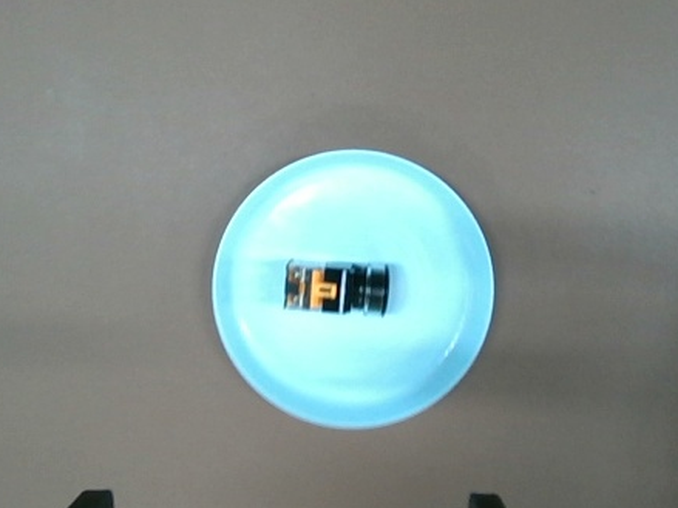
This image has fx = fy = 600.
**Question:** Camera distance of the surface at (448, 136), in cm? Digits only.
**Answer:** 40.2

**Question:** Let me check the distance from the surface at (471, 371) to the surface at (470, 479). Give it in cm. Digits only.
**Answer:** 8.2

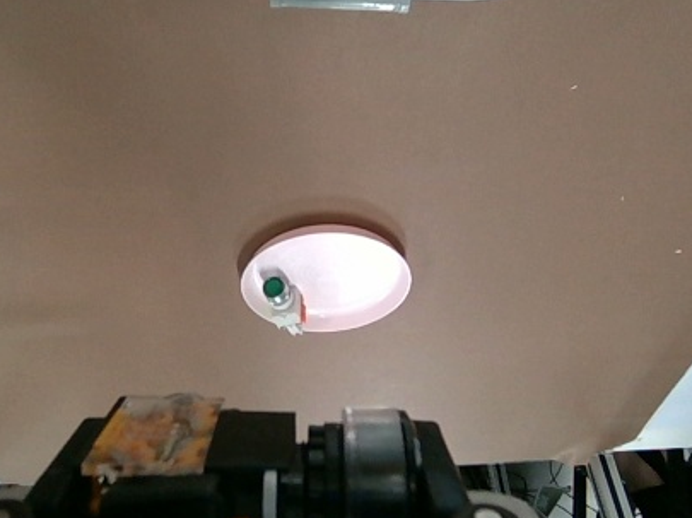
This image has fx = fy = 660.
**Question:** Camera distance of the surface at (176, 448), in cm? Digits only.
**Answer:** 13.1

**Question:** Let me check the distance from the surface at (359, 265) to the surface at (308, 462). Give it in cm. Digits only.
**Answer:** 58.3

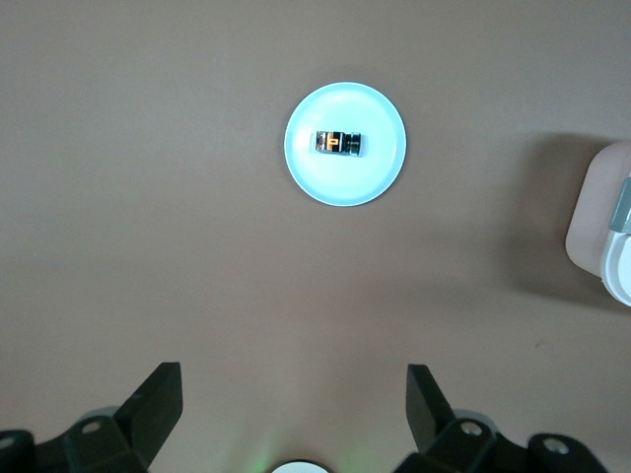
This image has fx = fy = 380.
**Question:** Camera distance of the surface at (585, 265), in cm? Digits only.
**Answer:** 55.1

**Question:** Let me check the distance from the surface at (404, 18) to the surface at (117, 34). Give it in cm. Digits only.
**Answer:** 44.3

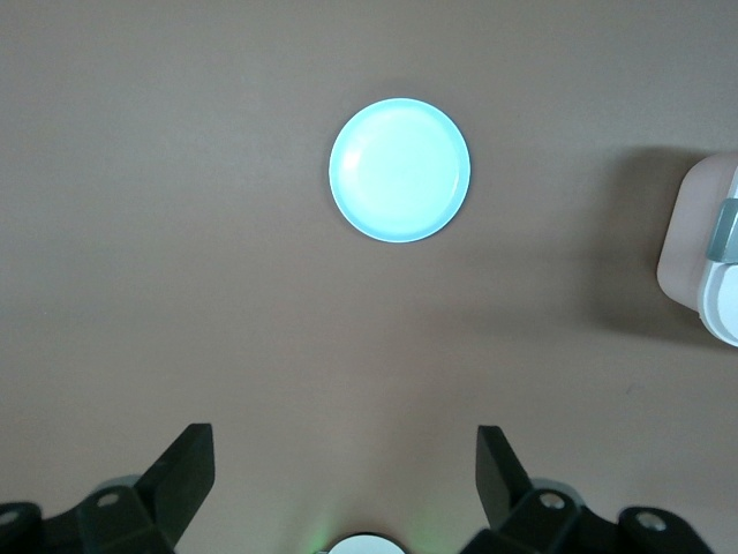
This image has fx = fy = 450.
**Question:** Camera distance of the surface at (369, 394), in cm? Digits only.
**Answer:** 67.1

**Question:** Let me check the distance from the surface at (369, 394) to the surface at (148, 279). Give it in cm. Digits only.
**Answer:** 36.7

